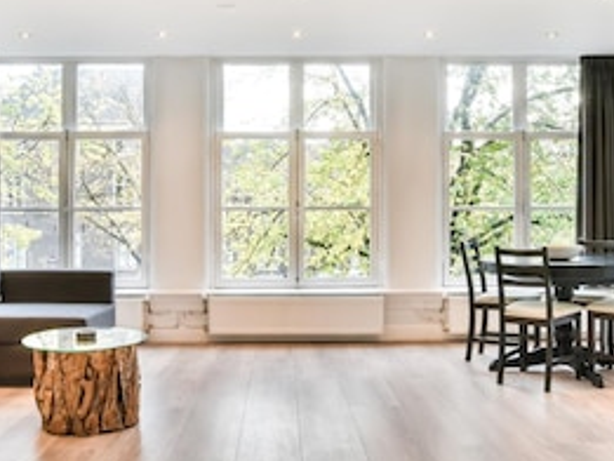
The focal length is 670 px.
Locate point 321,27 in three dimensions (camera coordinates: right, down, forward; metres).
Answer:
(0.11, -1.59, 5.30)

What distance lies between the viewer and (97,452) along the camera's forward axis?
328 cm

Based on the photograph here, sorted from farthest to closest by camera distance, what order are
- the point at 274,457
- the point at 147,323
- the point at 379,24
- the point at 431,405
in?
the point at 147,323, the point at 379,24, the point at 431,405, the point at 274,457

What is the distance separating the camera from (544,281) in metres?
4.49

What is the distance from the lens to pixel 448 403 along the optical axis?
13.6 ft

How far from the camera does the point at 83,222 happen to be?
6444mm

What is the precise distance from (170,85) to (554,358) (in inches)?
163

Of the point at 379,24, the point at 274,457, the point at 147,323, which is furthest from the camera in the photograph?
the point at 147,323

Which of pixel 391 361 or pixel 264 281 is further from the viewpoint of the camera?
pixel 264 281

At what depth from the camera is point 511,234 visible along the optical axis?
6405 millimetres

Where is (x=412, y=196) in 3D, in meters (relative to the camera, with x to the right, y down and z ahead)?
(1.01, -0.32, 6.35)

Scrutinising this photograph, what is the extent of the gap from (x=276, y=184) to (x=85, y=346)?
313 cm

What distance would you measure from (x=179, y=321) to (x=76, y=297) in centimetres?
119

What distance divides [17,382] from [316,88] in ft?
12.2

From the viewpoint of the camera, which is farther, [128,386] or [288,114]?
[288,114]

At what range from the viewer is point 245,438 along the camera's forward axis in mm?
3465

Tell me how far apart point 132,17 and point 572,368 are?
4234mm

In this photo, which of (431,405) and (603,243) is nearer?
(431,405)

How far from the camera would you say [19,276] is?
5.34 meters

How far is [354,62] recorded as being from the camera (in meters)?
6.49

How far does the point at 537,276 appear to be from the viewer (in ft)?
14.8

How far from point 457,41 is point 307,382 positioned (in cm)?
318

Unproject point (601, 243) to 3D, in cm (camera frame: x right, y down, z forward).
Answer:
(251, 12, 567)
